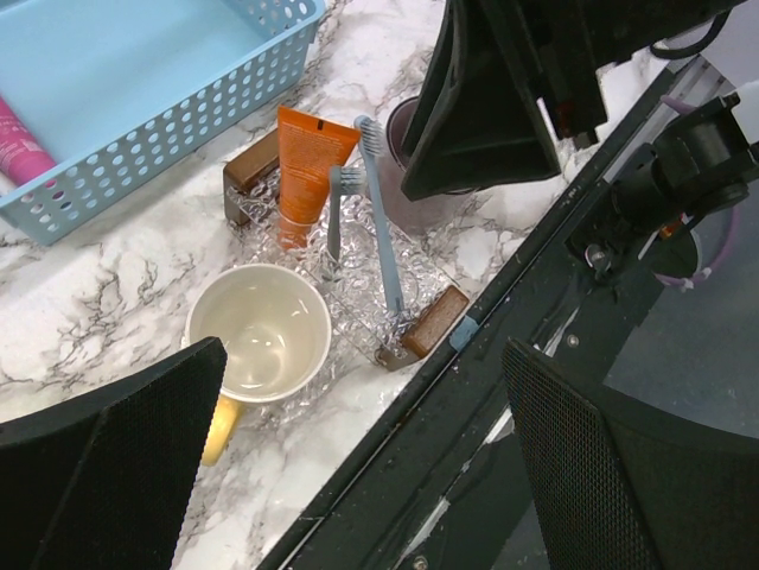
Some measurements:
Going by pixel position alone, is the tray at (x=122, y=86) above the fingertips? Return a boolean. True.
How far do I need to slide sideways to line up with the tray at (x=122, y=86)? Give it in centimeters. Left 21.7 centimeters.
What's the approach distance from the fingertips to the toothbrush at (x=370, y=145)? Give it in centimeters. 14.6 centimeters.
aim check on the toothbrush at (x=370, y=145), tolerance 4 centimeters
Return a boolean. True
